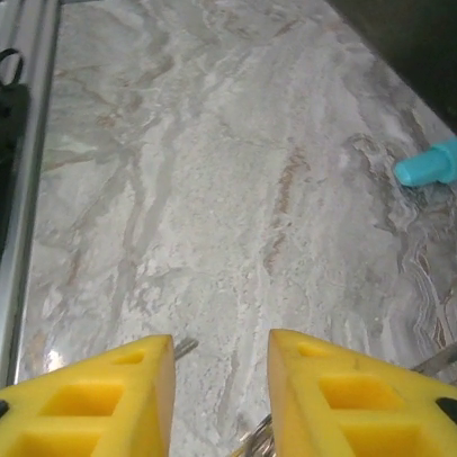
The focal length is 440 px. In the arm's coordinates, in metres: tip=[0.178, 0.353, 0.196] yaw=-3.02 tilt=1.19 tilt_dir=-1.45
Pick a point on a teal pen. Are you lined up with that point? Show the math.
Teal pen: pixel (435, 164)
Where the gripper would land if lowered vertically: below the picture
Offset right in the picture ≈ 0.164 m
Offset up in the picture ≈ 0.198 m
Picture right, in the arm's axes = (cos(yaw), sin(yaw)) = (cos(-3.02), sin(-3.02)) = (-0.993, -0.121)
Picture up, in the arm's axes = (-sin(yaw), cos(yaw)) = (0.121, -0.993)
Move = offset right · picture right + offset up · picture up = 0.164 · (-0.993, -0.121) + 0.198 · (0.121, -0.993) = (-0.139, -0.216) m
New position = tip + move = (0.178, 0.353) + (-0.139, -0.216) = (0.039, 0.137) m
Distance to move = √((-0.139)² + (-0.216)²) = 0.257 m
Lined up (within 0.02 m)? 0.257 ≥ 0.02, so no
